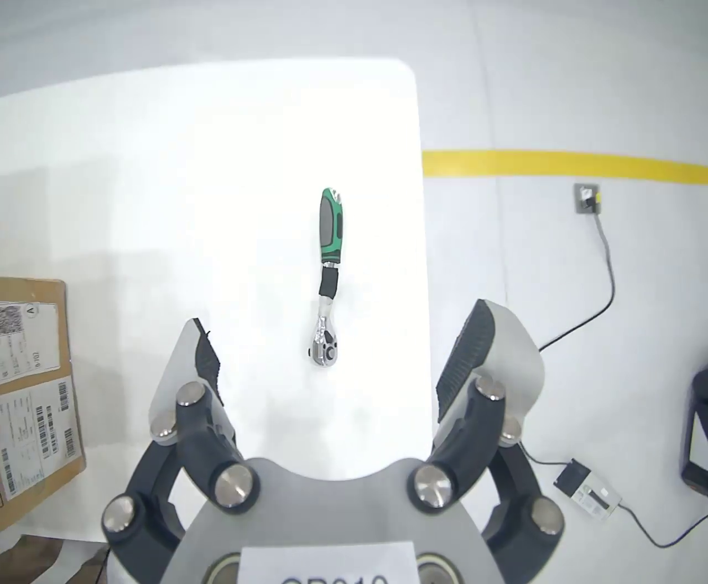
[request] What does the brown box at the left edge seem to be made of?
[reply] It seems to be made of cardboard.
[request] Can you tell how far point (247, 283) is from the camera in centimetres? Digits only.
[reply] 31.0
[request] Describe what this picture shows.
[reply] A two-fingered gripper is held above a white table with a green-handled ratchet wrench on it, with a cardboard box at the left and a pale floor with a yellow stripe and cables at the right.
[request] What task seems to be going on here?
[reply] The gripper seems to be getting ready to pick up the tool on the table.
